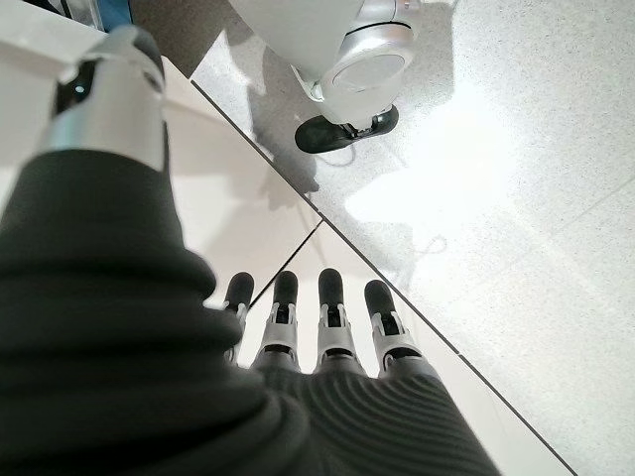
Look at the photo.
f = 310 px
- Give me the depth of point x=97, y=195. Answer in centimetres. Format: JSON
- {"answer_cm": 5.5}
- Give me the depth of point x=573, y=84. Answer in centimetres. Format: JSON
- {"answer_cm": 46.7}
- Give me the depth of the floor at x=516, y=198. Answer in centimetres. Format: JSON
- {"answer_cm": 51.6}
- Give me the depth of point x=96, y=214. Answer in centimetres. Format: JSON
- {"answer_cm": 5.3}
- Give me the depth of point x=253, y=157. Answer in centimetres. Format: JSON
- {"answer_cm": 49.4}
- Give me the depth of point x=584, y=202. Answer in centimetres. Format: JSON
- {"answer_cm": 49.7}
